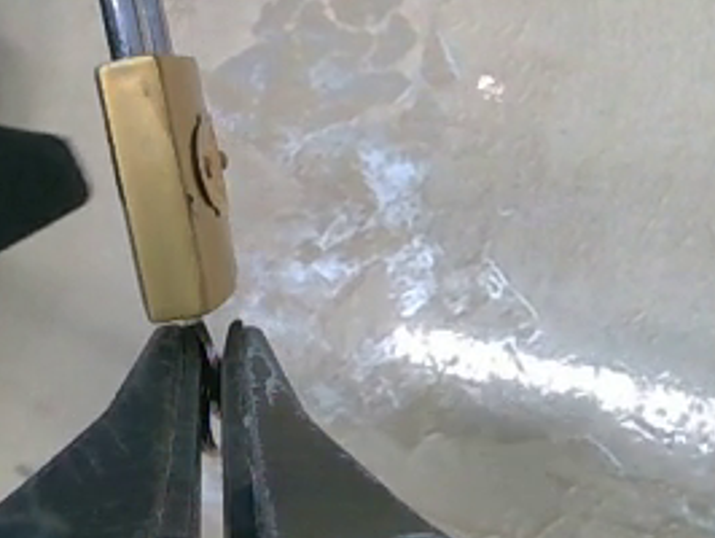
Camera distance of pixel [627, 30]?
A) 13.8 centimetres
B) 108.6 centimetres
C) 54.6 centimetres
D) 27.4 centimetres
D) 27.4 centimetres
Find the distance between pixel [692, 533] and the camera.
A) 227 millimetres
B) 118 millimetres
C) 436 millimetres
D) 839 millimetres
A) 227 millimetres
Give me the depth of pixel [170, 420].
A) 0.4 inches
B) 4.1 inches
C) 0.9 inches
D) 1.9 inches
B) 4.1 inches
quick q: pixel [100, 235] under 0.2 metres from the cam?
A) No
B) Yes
A) No
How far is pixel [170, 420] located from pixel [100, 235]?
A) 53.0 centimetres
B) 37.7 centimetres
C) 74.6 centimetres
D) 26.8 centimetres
D) 26.8 centimetres
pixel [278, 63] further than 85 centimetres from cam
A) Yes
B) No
B) No
